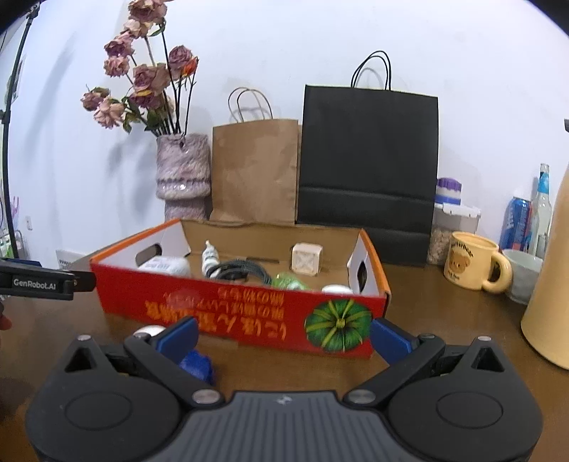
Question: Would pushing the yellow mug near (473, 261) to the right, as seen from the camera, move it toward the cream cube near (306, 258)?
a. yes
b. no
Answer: b

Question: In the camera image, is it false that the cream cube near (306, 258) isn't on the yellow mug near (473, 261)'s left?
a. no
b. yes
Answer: b

